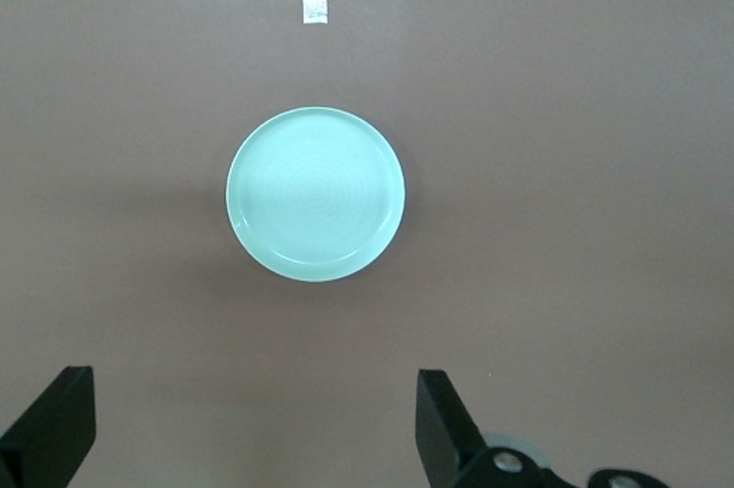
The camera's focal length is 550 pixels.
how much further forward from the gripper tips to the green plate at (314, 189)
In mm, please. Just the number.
419
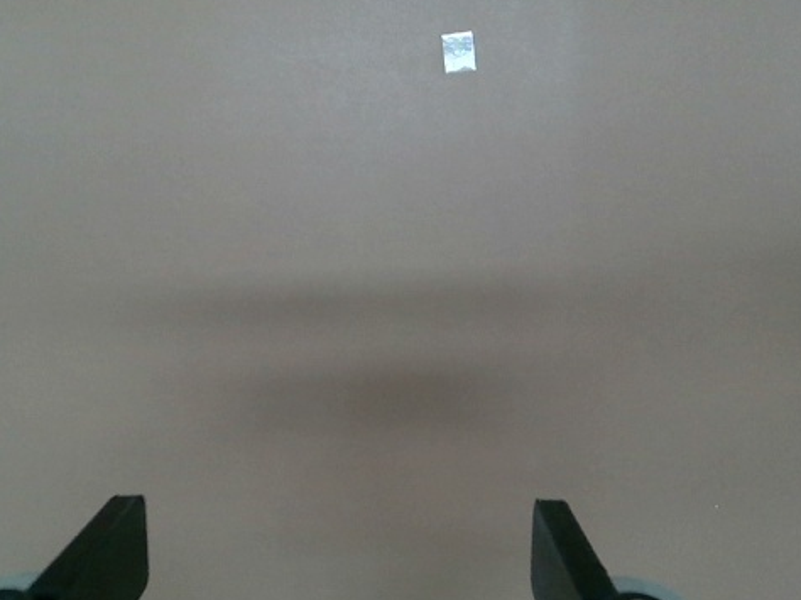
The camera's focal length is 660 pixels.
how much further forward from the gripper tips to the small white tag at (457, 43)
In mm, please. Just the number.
363
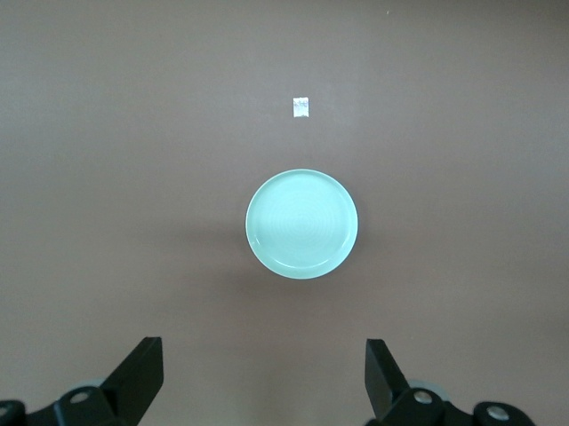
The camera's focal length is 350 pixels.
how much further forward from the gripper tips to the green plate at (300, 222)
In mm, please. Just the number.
422
